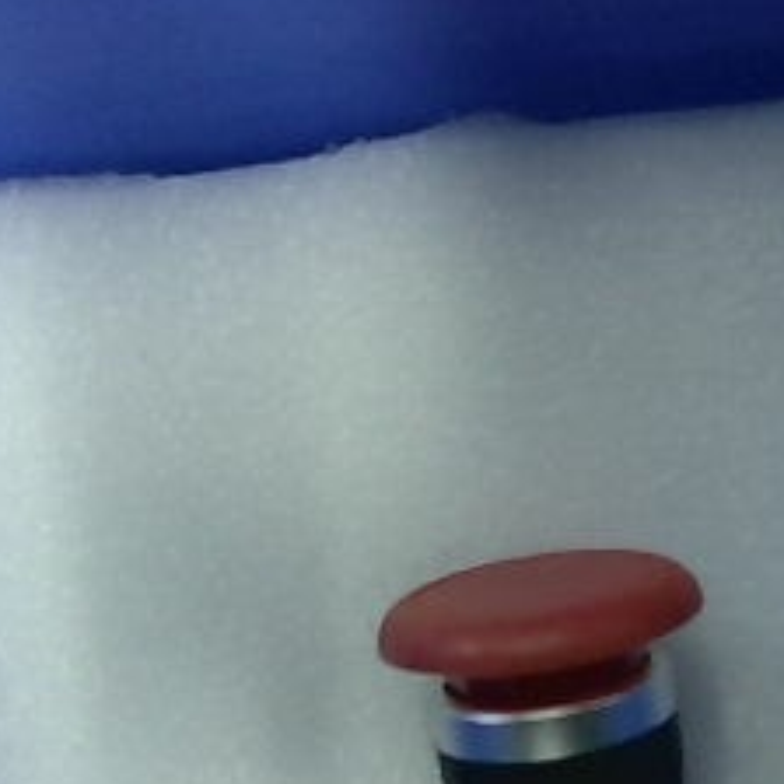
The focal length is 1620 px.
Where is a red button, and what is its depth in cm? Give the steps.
Location: (544, 628)
Endpoints: (383, 652), (699, 607)
Apparent span = sqrt((699 - 383)^2 + (652 - 607)^2) = 319 px
Real span: about 3.6 cm
Depth = focal length * real span / apparent span = 1620 * 3.6 / 319 = 18.3 cm
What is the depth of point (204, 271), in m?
0.21
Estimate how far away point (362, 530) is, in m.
0.21
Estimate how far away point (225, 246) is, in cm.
20.7
